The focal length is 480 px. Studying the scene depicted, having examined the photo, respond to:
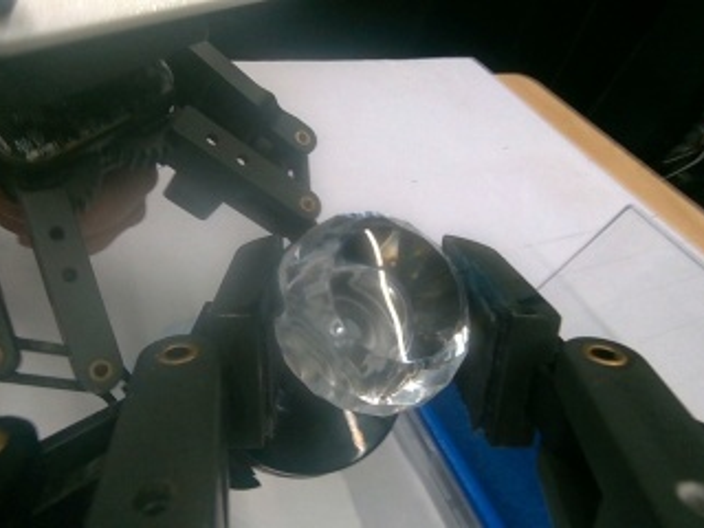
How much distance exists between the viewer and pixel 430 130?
42.6 cm

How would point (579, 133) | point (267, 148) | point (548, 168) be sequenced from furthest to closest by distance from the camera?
point (579, 133) > point (548, 168) > point (267, 148)

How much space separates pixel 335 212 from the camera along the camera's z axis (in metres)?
0.322

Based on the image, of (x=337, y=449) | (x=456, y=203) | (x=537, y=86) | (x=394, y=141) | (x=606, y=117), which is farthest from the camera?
(x=606, y=117)

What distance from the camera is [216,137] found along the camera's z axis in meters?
0.133

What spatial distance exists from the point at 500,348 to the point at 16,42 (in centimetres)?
9.1

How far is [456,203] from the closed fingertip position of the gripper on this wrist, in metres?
0.265

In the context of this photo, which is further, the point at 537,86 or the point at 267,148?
the point at 537,86

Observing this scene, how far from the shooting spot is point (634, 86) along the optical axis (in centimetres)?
130.6

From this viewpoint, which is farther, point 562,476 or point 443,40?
point 443,40

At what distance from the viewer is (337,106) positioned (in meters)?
0.419

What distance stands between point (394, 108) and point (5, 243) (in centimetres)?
32.5

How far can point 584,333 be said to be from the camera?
29.8 centimetres

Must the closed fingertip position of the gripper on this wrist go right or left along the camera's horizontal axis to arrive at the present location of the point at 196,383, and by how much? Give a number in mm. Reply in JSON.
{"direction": "left", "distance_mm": 23}

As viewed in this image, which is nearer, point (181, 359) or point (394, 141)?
point (181, 359)

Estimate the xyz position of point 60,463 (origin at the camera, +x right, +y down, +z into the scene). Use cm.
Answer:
(-3.9, 2.6, 6.1)

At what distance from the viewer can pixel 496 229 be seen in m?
0.349

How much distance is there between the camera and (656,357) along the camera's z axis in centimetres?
29.9

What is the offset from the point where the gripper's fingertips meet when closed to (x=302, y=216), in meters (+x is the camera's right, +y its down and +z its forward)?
(-0.017, -0.021, 0.029)

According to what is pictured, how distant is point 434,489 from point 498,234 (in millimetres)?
194

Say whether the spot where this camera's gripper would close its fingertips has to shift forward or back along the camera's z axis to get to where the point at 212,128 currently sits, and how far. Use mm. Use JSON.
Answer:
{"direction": "forward", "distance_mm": 20}

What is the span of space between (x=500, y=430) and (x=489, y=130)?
0.411m

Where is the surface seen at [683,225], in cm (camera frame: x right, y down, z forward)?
(29.6, -3.5, 44.5)

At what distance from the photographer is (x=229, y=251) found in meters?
0.278

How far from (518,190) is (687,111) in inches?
61.78

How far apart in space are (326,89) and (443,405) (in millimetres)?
318

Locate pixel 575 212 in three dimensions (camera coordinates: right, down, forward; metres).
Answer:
(0.176, -0.041, 0.388)
